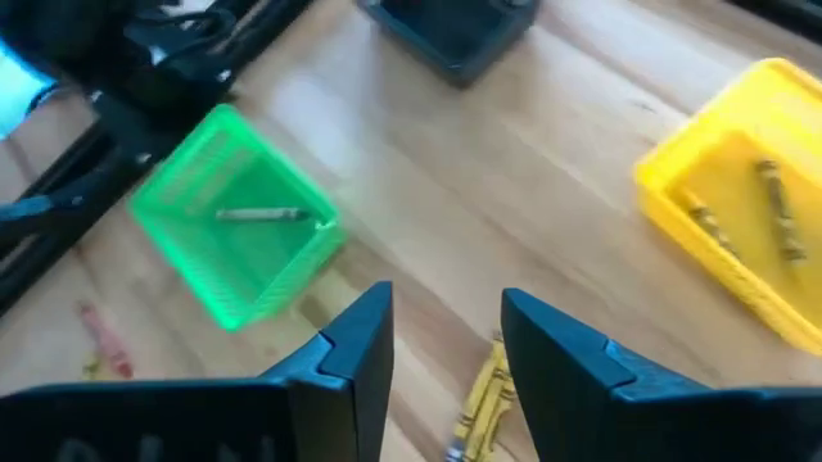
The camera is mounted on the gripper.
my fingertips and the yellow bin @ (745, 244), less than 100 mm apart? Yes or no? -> no
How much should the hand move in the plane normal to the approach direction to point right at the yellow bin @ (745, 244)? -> right 204 mm, then down 48 mm
